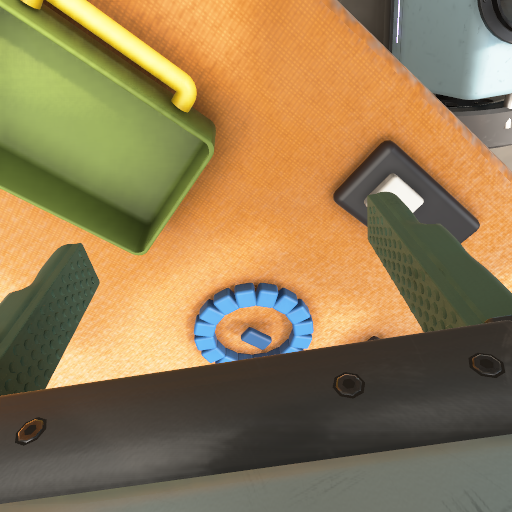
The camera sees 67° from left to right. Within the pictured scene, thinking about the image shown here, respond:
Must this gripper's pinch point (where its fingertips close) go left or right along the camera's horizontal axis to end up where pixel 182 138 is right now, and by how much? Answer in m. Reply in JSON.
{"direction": "left", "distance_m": 0.040}

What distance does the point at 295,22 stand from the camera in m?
0.234

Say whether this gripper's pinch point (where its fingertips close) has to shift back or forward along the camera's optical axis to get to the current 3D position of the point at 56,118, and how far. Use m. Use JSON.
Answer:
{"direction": "forward", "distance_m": 0.103}

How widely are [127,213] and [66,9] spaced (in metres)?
0.136

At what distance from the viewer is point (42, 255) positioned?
319 millimetres

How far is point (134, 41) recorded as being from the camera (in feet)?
0.685

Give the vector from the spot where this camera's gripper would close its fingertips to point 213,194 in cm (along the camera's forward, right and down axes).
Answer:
(14.4, -2.1, -4.1)

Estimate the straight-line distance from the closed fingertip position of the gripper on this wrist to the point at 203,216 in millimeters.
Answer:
160

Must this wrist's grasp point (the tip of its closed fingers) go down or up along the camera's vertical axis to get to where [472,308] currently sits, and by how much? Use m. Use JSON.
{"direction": "down", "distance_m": 0.018}

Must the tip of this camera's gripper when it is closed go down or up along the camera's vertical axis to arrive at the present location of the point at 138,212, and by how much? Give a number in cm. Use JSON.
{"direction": "up", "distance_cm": 2.8}

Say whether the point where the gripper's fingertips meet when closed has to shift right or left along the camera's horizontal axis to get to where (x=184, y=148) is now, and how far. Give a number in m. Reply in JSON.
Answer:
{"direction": "left", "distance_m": 0.039}

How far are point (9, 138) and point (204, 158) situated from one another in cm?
14.0

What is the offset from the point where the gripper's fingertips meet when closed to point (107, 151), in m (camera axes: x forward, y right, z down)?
(0.117, -0.093, -0.067)

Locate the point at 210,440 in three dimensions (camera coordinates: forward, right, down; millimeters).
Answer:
(54, -6, 26)

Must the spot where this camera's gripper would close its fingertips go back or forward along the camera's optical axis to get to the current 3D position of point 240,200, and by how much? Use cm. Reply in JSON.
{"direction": "forward", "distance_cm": 14.9}

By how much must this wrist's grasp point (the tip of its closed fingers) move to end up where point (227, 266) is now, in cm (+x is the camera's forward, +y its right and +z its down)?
(18.5, -1.4, 1.5)

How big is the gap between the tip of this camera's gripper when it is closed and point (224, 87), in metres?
0.146

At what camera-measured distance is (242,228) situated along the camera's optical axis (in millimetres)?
316

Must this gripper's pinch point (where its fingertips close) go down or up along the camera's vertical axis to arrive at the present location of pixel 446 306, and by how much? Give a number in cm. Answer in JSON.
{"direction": "down", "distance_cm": 1.8}

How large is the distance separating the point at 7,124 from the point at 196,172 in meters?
0.134
